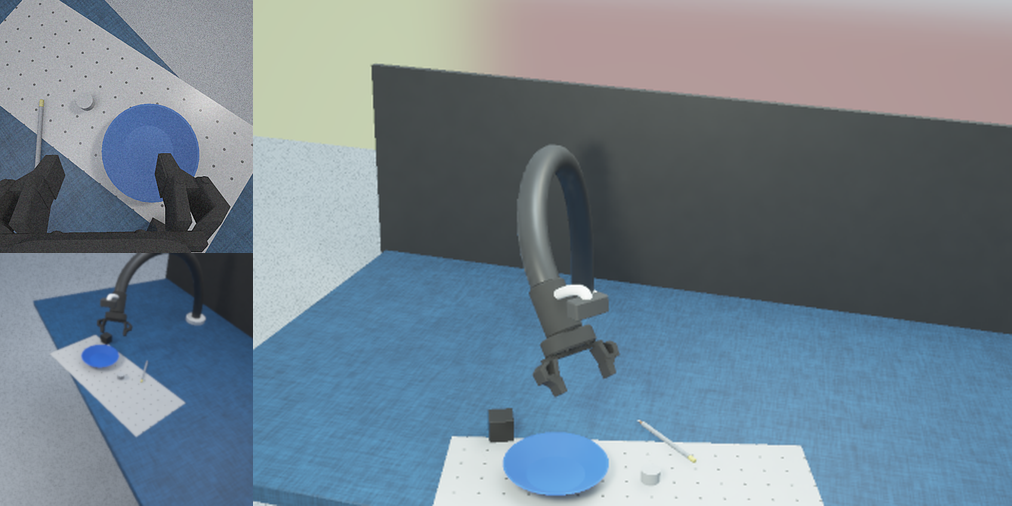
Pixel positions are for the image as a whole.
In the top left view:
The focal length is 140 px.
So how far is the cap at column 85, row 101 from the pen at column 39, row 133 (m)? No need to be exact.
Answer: 0.09 m.
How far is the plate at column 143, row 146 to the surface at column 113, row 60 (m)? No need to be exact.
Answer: 0.16 m.
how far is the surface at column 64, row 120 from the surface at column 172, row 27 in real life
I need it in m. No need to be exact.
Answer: 1.48 m.
